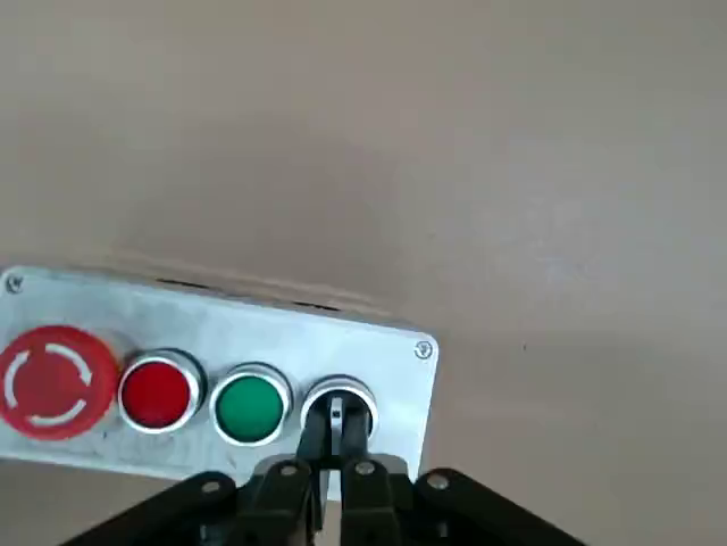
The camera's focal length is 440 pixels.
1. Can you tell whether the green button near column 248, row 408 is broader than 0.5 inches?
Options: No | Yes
Yes
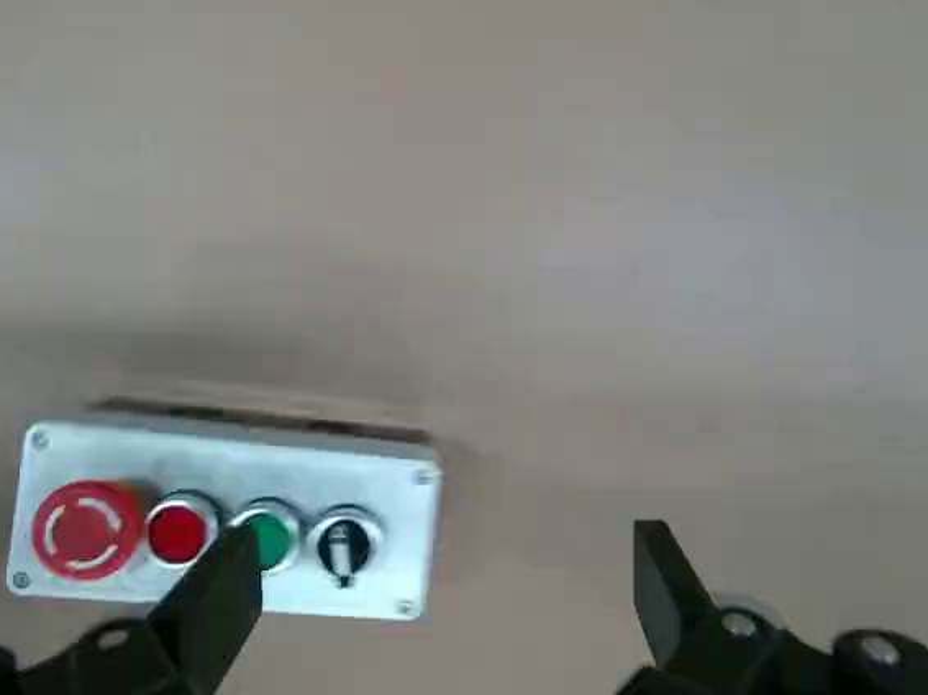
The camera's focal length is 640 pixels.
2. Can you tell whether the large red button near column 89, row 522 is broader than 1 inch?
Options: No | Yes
Yes
